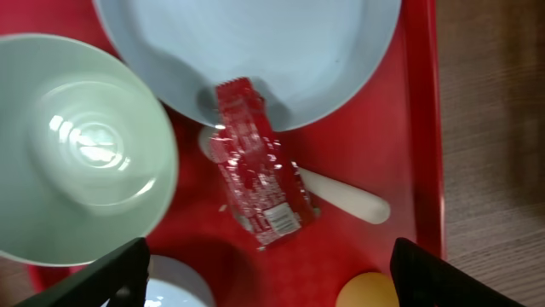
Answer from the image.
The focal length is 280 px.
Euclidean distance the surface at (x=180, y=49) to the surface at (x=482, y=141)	25.2 centimeters
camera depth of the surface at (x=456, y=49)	21.5 centimeters
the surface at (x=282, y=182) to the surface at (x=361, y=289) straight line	11.3 centimeters
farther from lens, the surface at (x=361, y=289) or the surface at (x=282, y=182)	The surface at (x=361, y=289)
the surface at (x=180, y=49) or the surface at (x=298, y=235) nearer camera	The surface at (x=180, y=49)
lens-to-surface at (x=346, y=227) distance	22.4 centimeters
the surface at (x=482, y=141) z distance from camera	23.4 centimeters
